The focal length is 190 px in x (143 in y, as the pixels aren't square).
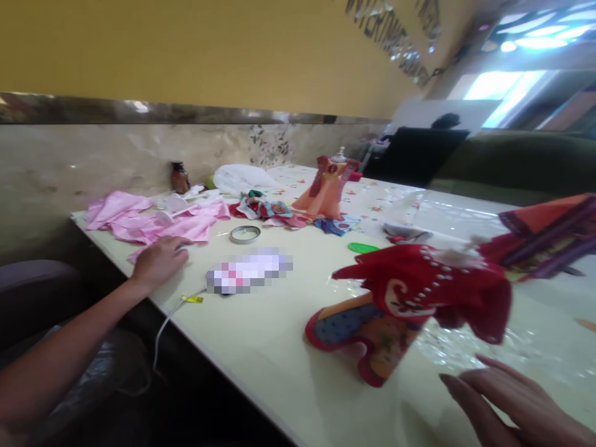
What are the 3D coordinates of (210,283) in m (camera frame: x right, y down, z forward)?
(-0.172, 0.158, 0.348)

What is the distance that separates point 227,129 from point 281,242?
682 millimetres

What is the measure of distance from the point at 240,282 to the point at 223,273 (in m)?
0.042

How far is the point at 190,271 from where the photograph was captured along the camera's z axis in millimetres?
354

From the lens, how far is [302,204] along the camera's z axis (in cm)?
65.5

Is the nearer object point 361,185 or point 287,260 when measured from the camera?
point 287,260

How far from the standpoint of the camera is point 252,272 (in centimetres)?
37.6

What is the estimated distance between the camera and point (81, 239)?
1.530 ft

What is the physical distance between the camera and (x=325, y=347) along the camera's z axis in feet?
0.881

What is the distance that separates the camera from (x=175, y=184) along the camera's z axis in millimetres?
659

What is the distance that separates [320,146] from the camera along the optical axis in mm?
1574

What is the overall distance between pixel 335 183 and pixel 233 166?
458 millimetres

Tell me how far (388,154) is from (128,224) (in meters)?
2.313

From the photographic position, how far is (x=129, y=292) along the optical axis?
0.750 feet

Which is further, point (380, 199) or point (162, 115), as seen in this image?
point (380, 199)

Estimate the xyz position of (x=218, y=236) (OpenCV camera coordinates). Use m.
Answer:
(-0.210, 0.045, 0.474)

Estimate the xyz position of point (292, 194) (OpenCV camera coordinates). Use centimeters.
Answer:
(-3.1, -16.4, 84.9)

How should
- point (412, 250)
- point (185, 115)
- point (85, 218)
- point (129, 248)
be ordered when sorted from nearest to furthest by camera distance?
1. point (412, 250)
2. point (129, 248)
3. point (85, 218)
4. point (185, 115)

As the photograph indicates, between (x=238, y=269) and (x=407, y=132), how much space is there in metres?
2.293

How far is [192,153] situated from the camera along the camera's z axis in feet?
2.261

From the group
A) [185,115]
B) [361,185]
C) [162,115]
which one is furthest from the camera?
[361,185]

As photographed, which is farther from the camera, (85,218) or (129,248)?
(85,218)

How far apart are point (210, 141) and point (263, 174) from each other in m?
0.303
